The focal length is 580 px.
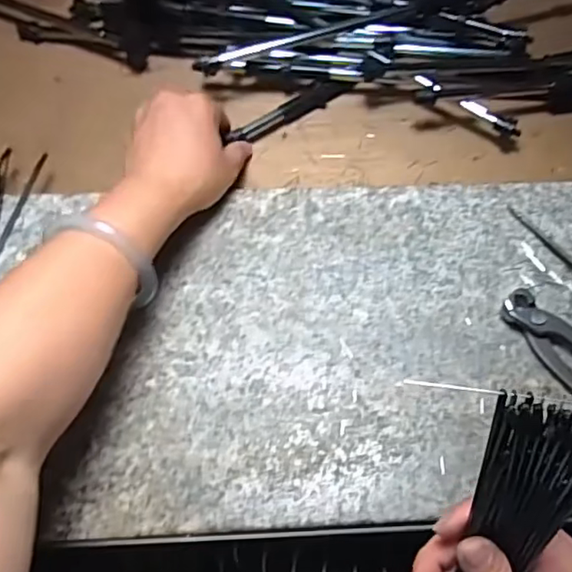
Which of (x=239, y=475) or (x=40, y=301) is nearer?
(x=40, y=301)

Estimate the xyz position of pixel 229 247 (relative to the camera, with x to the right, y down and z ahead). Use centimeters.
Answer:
(-3.8, -2.5, 45.6)

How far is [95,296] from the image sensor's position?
0.341 meters

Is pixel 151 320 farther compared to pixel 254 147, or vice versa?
pixel 254 147

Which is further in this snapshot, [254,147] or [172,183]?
[254,147]

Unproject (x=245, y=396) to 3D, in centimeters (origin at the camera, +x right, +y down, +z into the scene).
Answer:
(-2.5, 7.8, 39.6)

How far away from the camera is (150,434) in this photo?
391 mm

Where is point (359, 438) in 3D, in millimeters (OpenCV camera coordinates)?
(50, 103, 375)

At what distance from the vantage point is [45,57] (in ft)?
1.962

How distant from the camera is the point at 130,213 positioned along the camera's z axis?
38.4 centimetres

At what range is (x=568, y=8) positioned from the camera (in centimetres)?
57.9

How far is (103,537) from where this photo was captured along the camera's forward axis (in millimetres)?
364

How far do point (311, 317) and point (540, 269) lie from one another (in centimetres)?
17.6

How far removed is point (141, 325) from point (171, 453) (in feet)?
0.315

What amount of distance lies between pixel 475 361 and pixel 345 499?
0.429 feet

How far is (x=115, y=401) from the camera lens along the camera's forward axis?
0.405m

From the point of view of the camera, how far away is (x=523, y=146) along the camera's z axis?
51.1cm

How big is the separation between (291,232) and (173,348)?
0.124 meters

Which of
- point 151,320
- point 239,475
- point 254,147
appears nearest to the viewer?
point 239,475

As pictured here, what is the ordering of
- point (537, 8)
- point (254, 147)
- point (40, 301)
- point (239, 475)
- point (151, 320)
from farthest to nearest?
point (537, 8)
point (254, 147)
point (151, 320)
point (239, 475)
point (40, 301)

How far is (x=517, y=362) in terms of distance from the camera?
387 millimetres

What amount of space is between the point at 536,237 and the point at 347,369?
18.2 cm

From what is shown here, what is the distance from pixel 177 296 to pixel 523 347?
0.251 meters
